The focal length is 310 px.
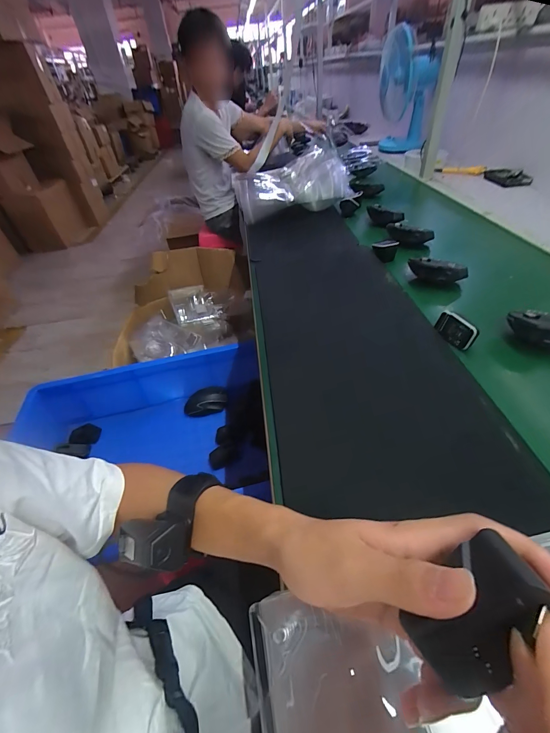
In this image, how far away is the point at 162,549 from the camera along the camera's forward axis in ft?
0.746

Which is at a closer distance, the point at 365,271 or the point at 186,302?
the point at 365,271

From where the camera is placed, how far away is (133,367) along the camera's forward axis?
2.425 ft

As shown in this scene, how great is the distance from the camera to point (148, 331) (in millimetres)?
1096

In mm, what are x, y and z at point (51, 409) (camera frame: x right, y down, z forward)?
(-548, 106, 751)

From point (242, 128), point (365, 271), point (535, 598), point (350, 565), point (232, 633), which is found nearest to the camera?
point (535, 598)

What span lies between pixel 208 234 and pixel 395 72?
108.6 cm

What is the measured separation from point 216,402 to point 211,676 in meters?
0.511

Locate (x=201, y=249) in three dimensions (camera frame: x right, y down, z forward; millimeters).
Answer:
(-268, -429, 1121)

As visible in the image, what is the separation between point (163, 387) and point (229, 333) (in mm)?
340

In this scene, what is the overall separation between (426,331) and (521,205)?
1.573m

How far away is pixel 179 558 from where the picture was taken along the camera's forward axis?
240mm

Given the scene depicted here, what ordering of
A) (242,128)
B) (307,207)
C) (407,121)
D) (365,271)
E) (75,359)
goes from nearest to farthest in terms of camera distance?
1. (365,271)
2. (307,207)
3. (407,121)
4. (242,128)
5. (75,359)

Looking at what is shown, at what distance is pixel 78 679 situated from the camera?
0.737 ft

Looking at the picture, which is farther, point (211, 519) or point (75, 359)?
point (75, 359)

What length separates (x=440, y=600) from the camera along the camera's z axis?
13.4 centimetres

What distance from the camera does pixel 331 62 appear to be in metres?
1.734

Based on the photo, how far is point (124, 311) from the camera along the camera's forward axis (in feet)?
7.052

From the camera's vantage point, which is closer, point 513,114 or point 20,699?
point 20,699

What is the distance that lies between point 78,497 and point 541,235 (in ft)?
7.346

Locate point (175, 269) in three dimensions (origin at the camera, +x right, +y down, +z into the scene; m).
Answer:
(-0.384, -0.376, 1.183)

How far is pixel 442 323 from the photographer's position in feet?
1.701

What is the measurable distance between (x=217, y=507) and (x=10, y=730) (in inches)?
6.08
